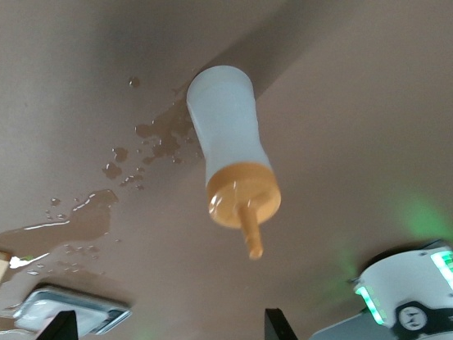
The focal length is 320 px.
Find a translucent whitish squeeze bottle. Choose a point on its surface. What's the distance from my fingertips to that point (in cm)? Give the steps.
Where the fingertips would meet: at (171, 313), depth ~ 16.4 cm
Translucent whitish squeeze bottle: at (242, 188), depth ~ 21.7 cm
Forward = object depth - fingertip depth = 21.7 - 16.4 = 5.3 cm
Right of the fingertips ~ 4.5 cm
Down from the fingertips ~ -6.7 cm
Straight-line distance = sqrt(forward**2 + right**2 + down**2) = sqrt(5.3**2 + 4.5**2 + (-6.7)**2) = 9.7 cm
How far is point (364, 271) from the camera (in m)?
0.617
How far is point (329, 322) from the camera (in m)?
0.852
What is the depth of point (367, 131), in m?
0.386
